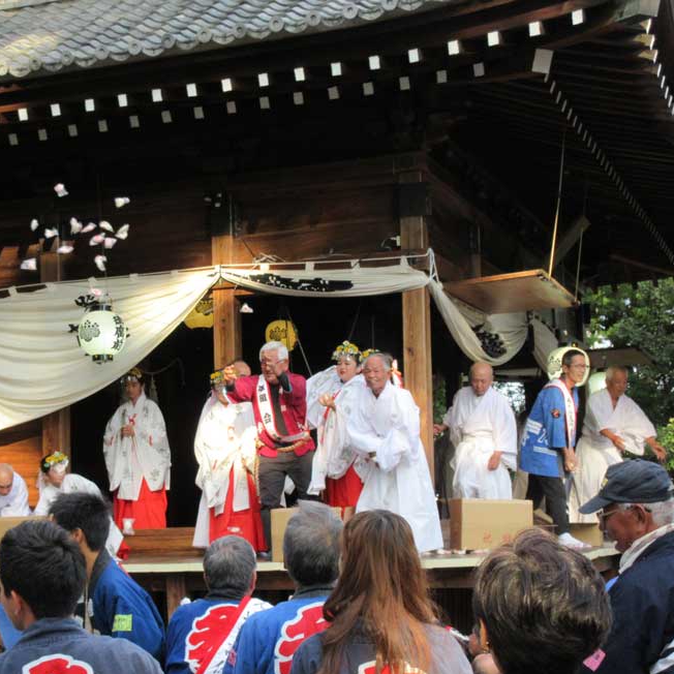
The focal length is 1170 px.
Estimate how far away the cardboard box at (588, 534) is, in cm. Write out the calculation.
Edges: (570, 533), (602, 533)
True size: about 25.9 cm
Apparent size = 602 - 570 = 32 px
Distance from the camera = focal length * true size / apparent size = 1170 * 25.9 / 32 = 947.0 cm
